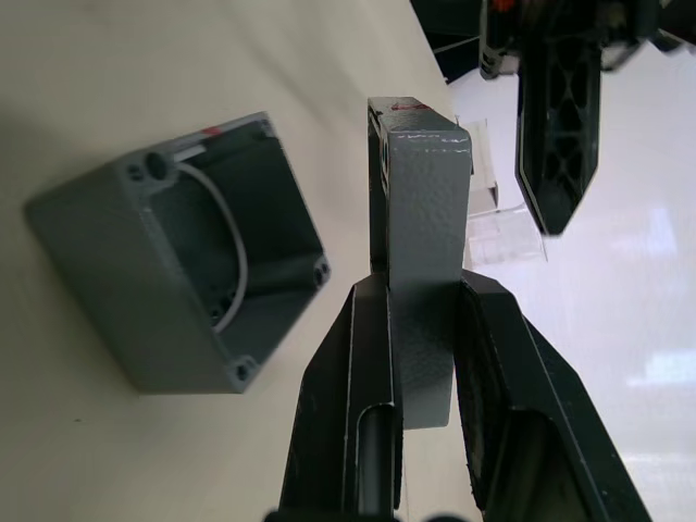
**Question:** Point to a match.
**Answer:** The camera can't see the match from here.

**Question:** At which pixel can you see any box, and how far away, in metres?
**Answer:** x=185, y=278, 0.112m

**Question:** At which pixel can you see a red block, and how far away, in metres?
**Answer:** I don't see the red block anywhere in the frame.

